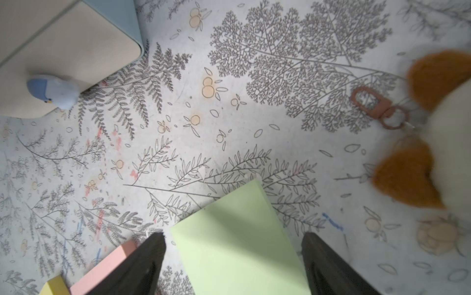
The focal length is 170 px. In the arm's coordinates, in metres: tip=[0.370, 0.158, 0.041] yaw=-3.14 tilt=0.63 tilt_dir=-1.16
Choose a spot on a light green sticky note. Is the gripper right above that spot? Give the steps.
Light green sticky note: at (238, 254)
Going straight down, the gripper lands at: (242, 229)
Offset right in the image ≈ -0.004 m
Offset up in the image ≈ -0.016 m
Image right, in the arm's axes = (cos(yaw), sin(yaw)) = (cos(-3.14), sin(-3.14)) = (-1.000, -0.002)
Image up, in the arm's axes = (-sin(yaw), cos(yaw)) = (0.002, -1.000)
Move = offset right × image right + offset up × image up = -0.004 × (-1.000, -0.002) + (-0.016) × (0.002, -1.000) = (0.004, 0.016) m
New position = tip + move = (0.370, 0.158) + (0.004, 0.016) = (0.374, 0.174) m
Length of the move = √(0.004² + 0.016²) = 0.016 m
Lined up (within 0.02 m)? 0.016 < 0.02, so yes
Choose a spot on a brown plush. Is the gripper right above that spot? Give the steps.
Brown plush: at (401, 187)
Going straight down, the gripper lands at: (242, 229)
Offset right in the image ≈ 0.085 m
Offset up in the image ≈ 0.031 m
Image right, in the arm's axes = (cos(yaw), sin(yaw)) = (cos(-3.14), sin(-3.14)) = (-1.000, -0.002)
Image up, in the arm's axes = (-sin(yaw), cos(yaw)) = (0.002, -1.000)
Move = offset right × image right + offset up × image up = 0.085 × (-1.000, -0.002) + 0.031 × (0.002, -1.000) = (-0.085, -0.031) m
New position = tip + move = (0.370, 0.158) + (-0.085, -0.031) = (0.285, 0.127) m
Length of the move = √((-0.085)² + (-0.031)²) = 0.090 m
Lined up (within 0.02 m)? 0.090 ≥ 0.02, so no
